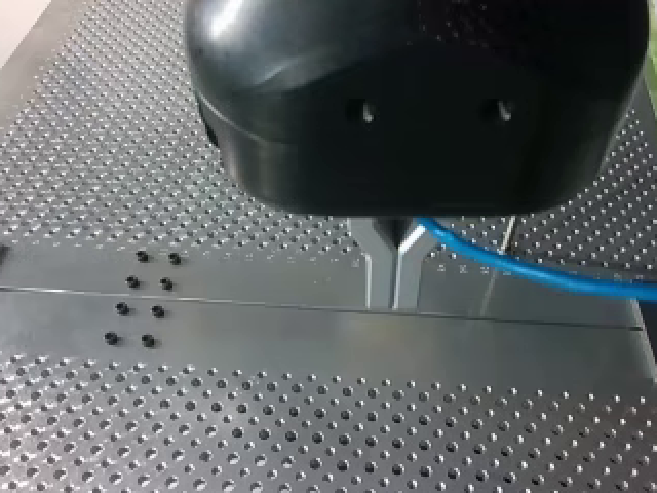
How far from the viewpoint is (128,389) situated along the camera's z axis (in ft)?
1.62

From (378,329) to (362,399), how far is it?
0.222 ft

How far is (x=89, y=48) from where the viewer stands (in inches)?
32.31

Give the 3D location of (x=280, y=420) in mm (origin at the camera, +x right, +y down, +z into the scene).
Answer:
(-37, 132, 473)

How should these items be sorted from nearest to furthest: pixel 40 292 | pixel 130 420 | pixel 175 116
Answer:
pixel 130 420, pixel 40 292, pixel 175 116

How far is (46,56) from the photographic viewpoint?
809mm

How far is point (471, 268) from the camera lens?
0.57 m

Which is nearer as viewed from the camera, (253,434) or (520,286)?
(253,434)

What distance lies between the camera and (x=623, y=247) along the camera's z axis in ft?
1.93

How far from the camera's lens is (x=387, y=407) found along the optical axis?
47.9cm

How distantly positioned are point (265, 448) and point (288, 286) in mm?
153

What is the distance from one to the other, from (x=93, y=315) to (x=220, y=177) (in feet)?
0.65

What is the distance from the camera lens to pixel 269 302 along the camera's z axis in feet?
1.79

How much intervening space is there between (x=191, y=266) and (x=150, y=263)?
0.04 meters

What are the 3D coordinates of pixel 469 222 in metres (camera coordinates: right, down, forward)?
(0.138, -0.023, 0.610)

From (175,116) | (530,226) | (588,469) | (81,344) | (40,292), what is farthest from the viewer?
(175,116)

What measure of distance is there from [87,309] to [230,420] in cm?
16.9

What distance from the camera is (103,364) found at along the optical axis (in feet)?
1.66

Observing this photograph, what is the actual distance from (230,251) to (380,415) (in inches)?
8.44

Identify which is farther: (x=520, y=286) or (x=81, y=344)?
(x=520, y=286)

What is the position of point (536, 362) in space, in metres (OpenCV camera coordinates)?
(0.171, 0.095, 0.505)

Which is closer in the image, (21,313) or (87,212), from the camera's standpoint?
(21,313)

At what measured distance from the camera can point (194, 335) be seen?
524mm
